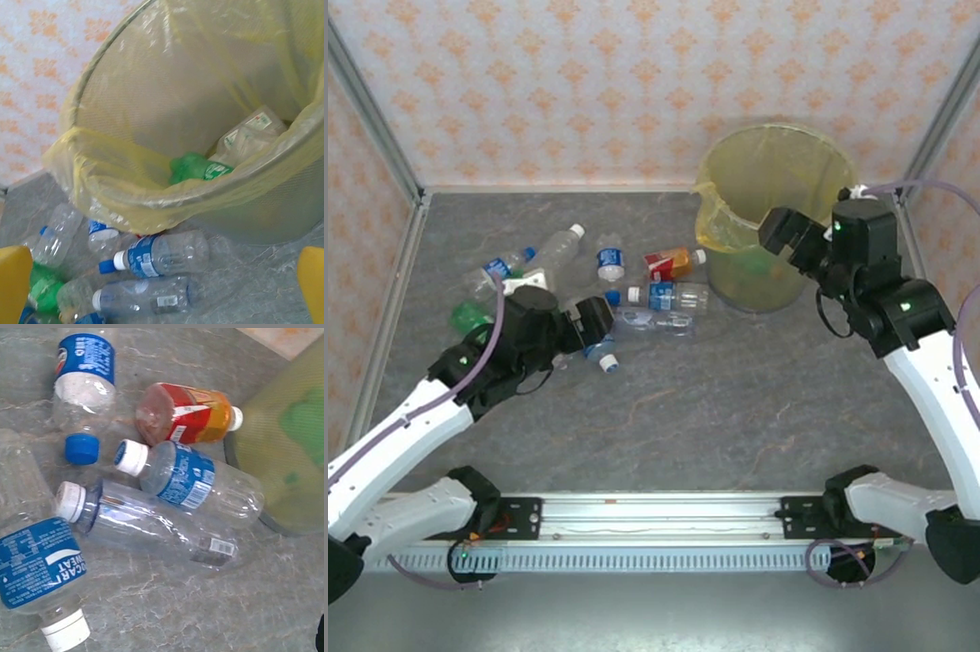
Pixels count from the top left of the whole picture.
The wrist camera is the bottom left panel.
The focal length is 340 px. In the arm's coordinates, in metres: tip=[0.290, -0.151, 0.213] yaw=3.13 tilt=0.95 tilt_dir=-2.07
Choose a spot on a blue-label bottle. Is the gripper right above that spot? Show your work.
Blue-label bottle: at (33, 561)
Spot straight below the gripper: (5, 631)
Gap right in the image ≈ 0.001 m
Gap up in the image ≈ 0.042 m
Image right, in the arm's axes = (cos(yaw), sin(yaw)) = (cos(3.13), sin(3.13)) = (-1.000, 0.012)
Image up, in the arm's axes = (-sin(yaw), cos(yaw)) = (-0.012, -1.000)
Move = gap right · image right + gap up · image up = 0.001 · (-1.000, 0.012) + 0.042 · (-0.012, -1.000) = (-0.002, -0.042) m
Goal = tip + move = (0.290, -0.151) + (-0.002, -0.042) = (0.288, -0.193) m
Distance to move = √((-0.002)² + (-0.042)²) = 0.042 m
Lined up (within 0.02 m)? 0.042 ≥ 0.02, so no
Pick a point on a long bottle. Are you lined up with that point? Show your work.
Long bottle: at (149, 524)
Spot straight below the gripper: (5, 631)
Gap right in the image ≈ 0.096 m
Gap up in the image ≈ 0.085 m
Image right, in the arm's axes = (cos(yaw), sin(yaw)) = (cos(3.13), sin(3.13)) = (-1.000, 0.012)
Image up, in the arm's axes = (-sin(yaw), cos(yaw)) = (-0.012, -1.000)
Move = gap right · image right + gap up · image up = 0.096 · (-1.000, 0.012) + 0.085 · (-0.012, -1.000) = (-0.097, -0.084) m
Goal = tip + move = (0.290, -0.151) + (-0.097, -0.084) = (0.193, -0.235) m
Distance to move = √((-0.097)² + (-0.084)²) = 0.128 m
Lined up (within 0.02 m)? 0.128 ≥ 0.02, so no
